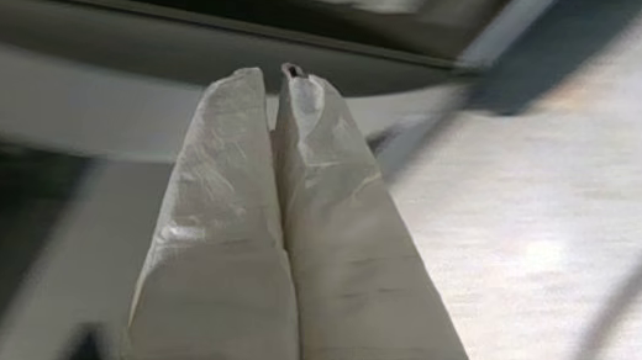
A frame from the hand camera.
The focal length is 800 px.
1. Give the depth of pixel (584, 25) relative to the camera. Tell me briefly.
Maybe 281mm.
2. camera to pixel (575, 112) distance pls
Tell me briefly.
Close to 289mm.
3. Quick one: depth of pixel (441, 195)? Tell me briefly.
Depth: 327mm.
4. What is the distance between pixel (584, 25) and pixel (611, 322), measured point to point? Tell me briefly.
approx 99mm
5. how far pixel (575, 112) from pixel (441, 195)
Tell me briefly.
Around 63mm, point to point.
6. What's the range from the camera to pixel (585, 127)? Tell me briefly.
It's about 287mm away.
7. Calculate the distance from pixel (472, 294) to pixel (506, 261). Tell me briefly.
Roughly 20mm in a straight line.
